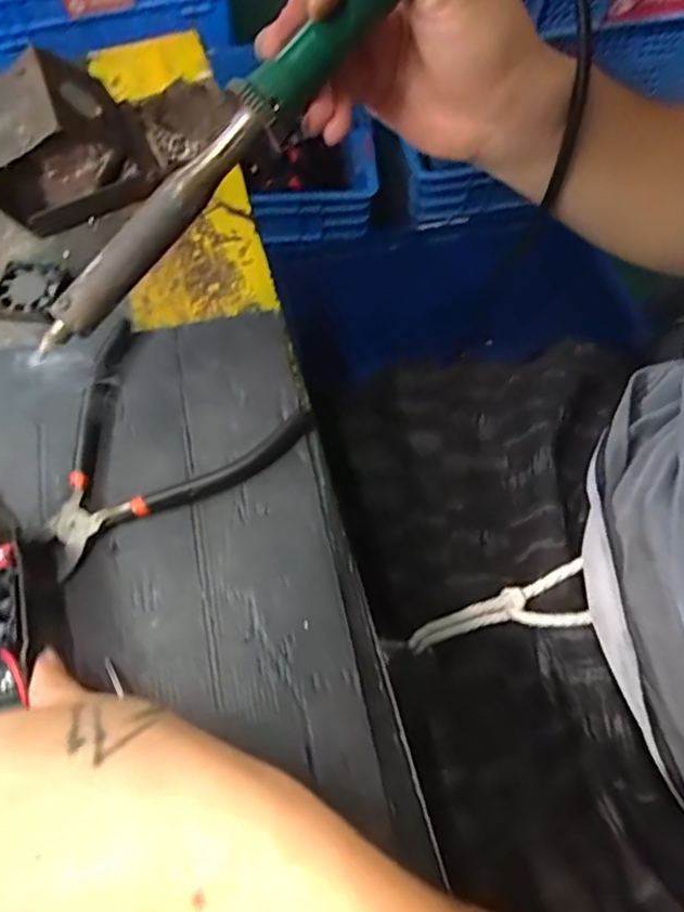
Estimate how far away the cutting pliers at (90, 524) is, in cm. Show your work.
Edges: (58, 581), (309, 409)
Physical size parallel to the image plane ~ 16.8 cm
Size in pixels = sqrt((309 - 58)**2 + (581 - 409)**2) = 304 px
Focal length ~ 640 px
Depth = focal length * physical size / size in pixels = 640 * 16.8 / 304 = 35.4 cm
